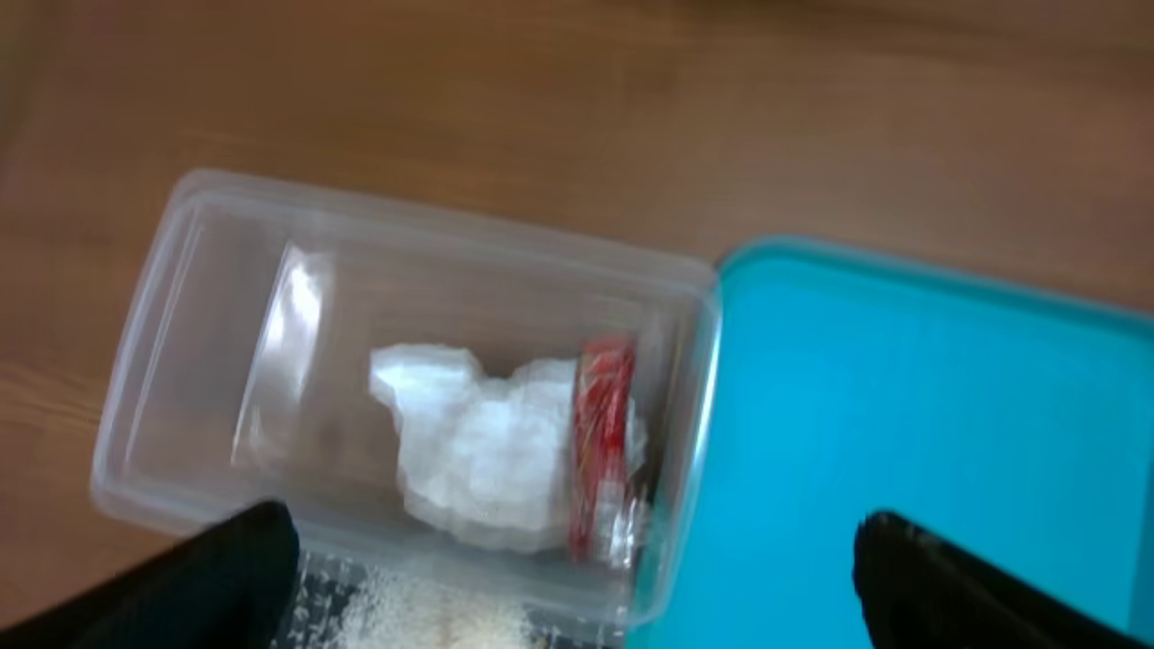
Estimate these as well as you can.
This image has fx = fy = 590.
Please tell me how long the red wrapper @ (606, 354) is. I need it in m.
approximately 0.134 m

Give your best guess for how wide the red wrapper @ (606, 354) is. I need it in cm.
approximately 3.3 cm

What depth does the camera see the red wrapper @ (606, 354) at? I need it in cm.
approximately 37.7 cm

